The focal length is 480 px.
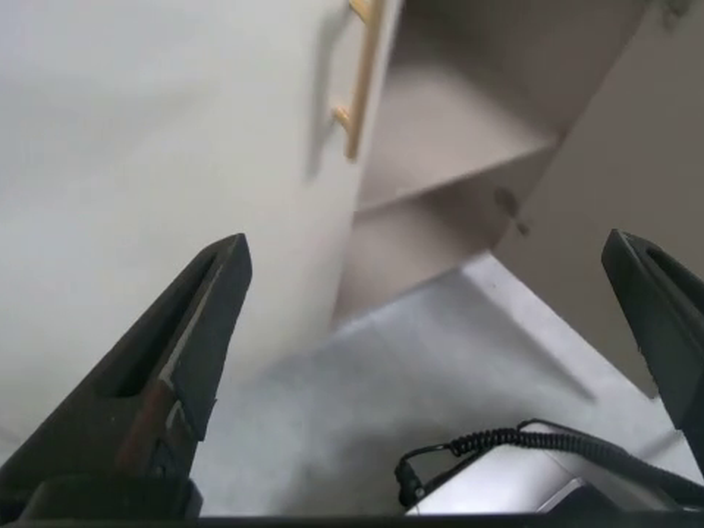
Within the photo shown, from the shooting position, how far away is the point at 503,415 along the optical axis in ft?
2.903

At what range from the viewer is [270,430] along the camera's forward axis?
0.808 meters

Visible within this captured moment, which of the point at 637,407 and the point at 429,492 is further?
the point at 637,407

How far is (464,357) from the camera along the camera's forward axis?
3.068 ft

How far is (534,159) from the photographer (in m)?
0.774

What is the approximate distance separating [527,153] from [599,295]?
0.970ft

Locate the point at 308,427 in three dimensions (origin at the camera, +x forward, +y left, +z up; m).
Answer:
(0.820, 0.072, -0.278)

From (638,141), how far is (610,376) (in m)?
0.563

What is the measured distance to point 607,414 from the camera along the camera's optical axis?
36.47 inches

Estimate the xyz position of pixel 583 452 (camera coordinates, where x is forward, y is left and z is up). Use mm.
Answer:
(613, -310, -254)

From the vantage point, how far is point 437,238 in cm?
90.1

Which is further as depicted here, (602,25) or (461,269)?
(461,269)

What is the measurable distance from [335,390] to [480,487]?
0.344m

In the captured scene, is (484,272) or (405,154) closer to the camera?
(405,154)

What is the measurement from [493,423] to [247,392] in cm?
45.0

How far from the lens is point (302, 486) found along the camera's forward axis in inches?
30.41

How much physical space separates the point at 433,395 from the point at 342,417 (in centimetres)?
17.6

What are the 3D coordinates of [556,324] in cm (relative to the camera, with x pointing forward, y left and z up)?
(100.9, -44.7, -13.2)

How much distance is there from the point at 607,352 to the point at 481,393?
0.797 ft

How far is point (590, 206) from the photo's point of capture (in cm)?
71.6

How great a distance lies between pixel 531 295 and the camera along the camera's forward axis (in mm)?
1036
